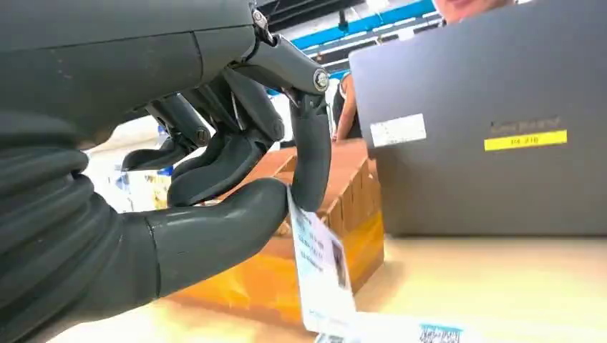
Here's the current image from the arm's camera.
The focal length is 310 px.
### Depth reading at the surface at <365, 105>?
40 cm

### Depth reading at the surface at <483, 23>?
32 cm

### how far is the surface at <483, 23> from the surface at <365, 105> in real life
15 cm

